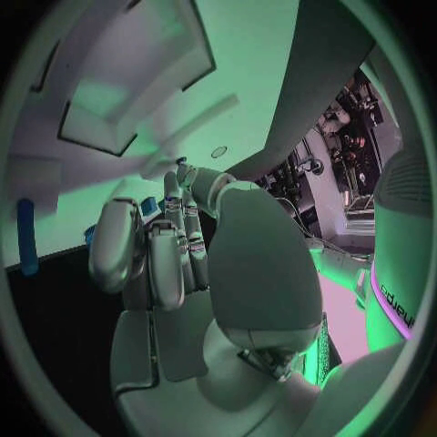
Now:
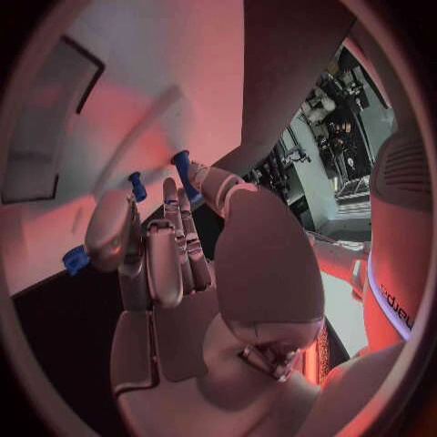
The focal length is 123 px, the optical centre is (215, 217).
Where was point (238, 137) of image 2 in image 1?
[262, 142]
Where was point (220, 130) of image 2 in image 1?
[251, 133]
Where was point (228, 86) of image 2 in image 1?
[265, 100]
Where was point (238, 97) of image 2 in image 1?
[270, 109]
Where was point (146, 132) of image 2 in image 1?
[202, 123]
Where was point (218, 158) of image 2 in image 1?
[240, 160]
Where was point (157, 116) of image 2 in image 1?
[213, 112]
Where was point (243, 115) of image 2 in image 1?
[271, 123]
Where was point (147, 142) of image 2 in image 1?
[200, 132]
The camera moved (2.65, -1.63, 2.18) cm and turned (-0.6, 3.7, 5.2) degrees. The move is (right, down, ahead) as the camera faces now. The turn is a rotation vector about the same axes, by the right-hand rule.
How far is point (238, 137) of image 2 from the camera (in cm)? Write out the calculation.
In image 1: (262, 142)
Lens distortion: too large to triangulate
Depth ≈ 18.3 cm
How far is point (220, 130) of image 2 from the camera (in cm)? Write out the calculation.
In image 1: (251, 133)
Lens distortion: too large to triangulate
Depth ≈ 13.6 cm
